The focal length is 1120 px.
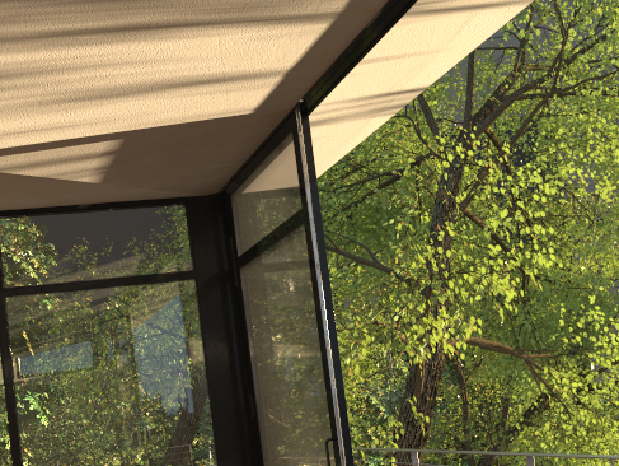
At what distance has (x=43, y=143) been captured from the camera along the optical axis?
14.7 feet

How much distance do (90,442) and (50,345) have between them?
23.9 inches

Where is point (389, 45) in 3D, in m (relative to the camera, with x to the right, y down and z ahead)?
(0.32, -0.74, 4.52)

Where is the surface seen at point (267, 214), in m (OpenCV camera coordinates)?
(-0.22, -0.09, 5.82)

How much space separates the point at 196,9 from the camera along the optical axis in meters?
3.40

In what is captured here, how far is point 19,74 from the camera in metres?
3.54

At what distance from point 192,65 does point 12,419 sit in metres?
3.18

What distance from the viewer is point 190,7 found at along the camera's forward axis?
336 cm

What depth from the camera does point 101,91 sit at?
3.99m

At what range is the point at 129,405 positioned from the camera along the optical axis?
21.6 feet

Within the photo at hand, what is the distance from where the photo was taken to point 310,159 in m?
5.20

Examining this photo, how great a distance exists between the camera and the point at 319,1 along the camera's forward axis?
3.67m

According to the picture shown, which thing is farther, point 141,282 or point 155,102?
point 141,282

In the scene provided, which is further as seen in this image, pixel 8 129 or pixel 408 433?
pixel 408 433

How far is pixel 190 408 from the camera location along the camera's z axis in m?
6.67

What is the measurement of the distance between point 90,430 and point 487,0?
357cm

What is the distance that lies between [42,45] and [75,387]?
11.6ft

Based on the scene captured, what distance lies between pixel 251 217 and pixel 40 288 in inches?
53.6

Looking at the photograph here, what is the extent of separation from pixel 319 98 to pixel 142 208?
6.96 ft

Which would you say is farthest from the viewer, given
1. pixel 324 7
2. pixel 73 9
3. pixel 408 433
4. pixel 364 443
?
pixel 364 443

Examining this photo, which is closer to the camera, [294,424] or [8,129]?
[8,129]

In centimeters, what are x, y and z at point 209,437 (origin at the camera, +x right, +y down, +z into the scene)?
(-60, 122, 666)

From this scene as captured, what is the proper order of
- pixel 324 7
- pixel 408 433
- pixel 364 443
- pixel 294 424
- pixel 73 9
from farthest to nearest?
pixel 364 443, pixel 408 433, pixel 294 424, pixel 324 7, pixel 73 9
